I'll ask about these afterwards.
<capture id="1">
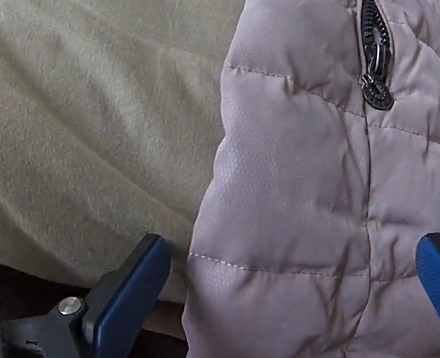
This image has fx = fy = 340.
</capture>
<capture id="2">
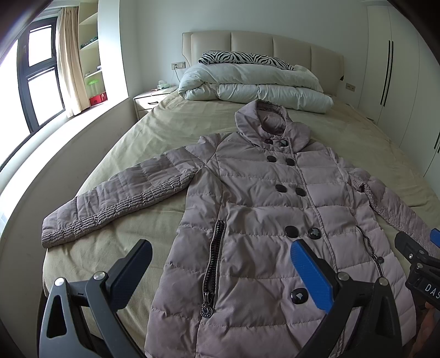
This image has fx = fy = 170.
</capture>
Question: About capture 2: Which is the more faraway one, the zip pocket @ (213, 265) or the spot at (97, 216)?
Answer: The spot at (97, 216)

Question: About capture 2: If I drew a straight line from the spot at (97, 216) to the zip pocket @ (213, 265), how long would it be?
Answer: About 10.3 in

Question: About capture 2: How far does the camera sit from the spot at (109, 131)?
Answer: About 48.8 in

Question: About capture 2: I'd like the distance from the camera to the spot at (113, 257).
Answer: About 9.6 in

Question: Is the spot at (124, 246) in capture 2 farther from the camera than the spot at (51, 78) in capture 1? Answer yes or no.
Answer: Yes

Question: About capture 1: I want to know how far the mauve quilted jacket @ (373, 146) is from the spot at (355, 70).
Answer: About 1.6 in

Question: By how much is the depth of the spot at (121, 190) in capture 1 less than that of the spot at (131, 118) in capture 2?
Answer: 57.7 in

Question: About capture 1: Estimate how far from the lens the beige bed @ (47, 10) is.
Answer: About 4.6 in

